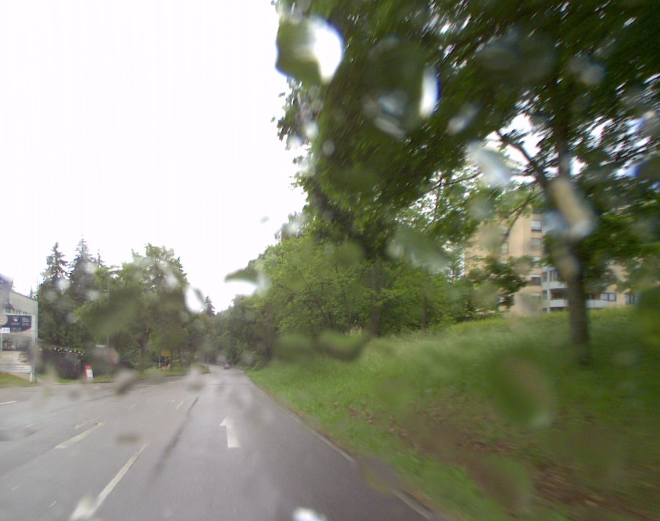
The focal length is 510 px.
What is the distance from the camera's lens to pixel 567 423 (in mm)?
8619

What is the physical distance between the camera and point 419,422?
11770mm

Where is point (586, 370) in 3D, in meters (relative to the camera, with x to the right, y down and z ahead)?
(5.23, 2.40, 12.15)

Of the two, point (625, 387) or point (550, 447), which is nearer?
point (550, 447)

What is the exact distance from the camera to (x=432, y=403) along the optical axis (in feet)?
41.9

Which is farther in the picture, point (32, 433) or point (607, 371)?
point (607, 371)

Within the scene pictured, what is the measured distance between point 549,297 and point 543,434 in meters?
81.7

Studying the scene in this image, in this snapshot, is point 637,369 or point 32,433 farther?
point 637,369

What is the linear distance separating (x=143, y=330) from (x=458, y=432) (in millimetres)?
45727

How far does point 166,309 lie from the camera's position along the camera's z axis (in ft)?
154

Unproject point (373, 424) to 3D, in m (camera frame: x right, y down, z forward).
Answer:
(0.93, 3.66, 11.60)

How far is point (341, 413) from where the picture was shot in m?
13.8

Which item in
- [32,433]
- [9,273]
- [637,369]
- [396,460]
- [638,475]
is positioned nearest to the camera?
[638,475]

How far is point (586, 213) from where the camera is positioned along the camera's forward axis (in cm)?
1424

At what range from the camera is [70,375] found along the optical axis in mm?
38763

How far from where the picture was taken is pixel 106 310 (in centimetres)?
3845

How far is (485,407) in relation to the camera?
11.0 m

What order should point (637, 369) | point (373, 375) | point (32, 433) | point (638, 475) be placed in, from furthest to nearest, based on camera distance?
point (373, 375)
point (637, 369)
point (32, 433)
point (638, 475)

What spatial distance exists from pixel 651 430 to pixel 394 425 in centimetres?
577

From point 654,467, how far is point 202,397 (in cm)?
1563

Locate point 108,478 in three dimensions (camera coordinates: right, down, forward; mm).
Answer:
(-2791, 2689, 5737)

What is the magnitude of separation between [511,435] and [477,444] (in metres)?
0.64

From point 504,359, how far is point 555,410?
4.66 metres
